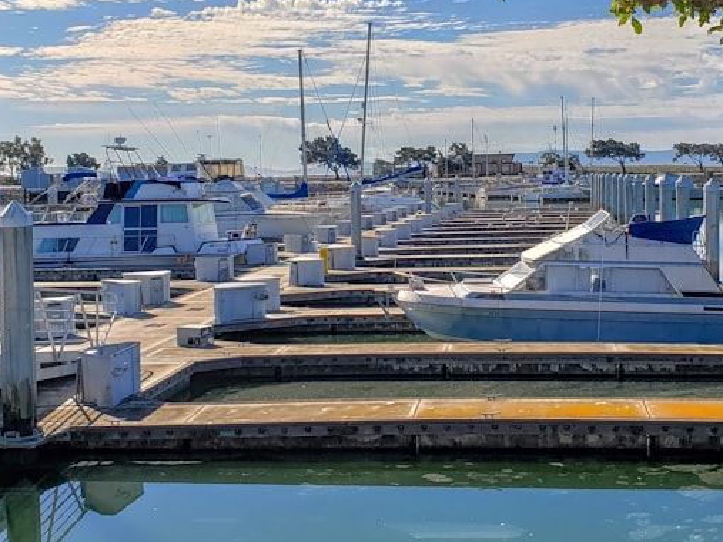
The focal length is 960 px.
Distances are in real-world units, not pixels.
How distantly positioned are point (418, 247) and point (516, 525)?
23.0 m

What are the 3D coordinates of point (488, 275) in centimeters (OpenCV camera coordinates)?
(319, 12, 2388)

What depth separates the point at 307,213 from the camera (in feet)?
139

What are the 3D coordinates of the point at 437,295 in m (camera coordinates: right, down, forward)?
(1.44, 0.46, 18.09)

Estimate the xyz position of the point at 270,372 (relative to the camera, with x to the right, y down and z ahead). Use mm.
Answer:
(-1529, 1723, 16558)

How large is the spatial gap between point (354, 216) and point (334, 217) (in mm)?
10658

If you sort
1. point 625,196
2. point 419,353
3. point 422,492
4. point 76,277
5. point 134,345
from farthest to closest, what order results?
point 625,196 > point 76,277 > point 419,353 > point 134,345 > point 422,492

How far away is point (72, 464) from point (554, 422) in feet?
19.4

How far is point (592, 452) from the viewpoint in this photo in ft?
37.9

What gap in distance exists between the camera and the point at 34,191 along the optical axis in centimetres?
3967

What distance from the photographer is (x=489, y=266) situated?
27.6m

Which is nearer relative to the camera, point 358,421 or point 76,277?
point 358,421

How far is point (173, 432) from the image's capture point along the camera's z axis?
1222 centimetres

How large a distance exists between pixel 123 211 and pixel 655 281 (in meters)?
16.8

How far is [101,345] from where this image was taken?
13676mm

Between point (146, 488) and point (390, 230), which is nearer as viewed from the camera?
point (146, 488)

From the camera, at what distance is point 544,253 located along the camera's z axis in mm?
18025

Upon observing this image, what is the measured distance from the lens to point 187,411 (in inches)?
506

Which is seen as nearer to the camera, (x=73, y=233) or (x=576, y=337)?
(x=576, y=337)

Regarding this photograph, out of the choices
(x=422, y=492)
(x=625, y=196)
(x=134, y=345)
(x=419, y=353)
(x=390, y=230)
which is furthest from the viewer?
(x=625, y=196)

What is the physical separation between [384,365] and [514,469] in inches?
202

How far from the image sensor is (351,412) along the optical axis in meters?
12.4

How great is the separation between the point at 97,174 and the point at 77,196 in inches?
353
